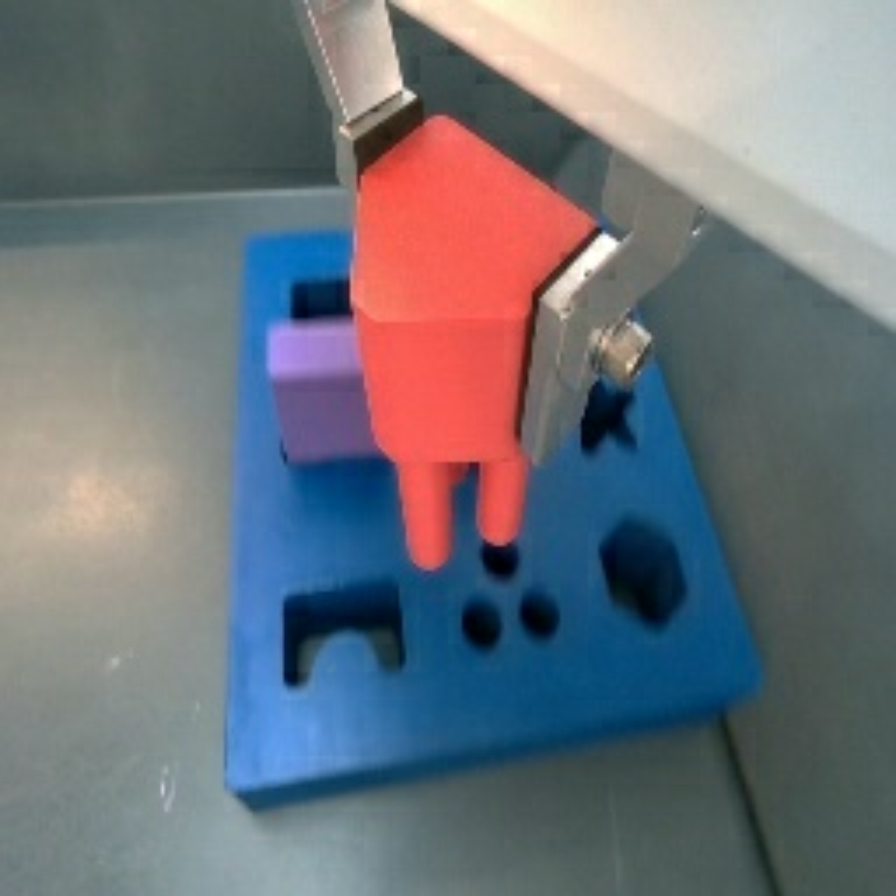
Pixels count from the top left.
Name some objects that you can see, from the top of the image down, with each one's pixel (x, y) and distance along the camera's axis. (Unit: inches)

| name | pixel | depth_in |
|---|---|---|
| purple block | [313, 369] | 8.9 |
| blue shape sorting board | [614, 607] | 9.8 |

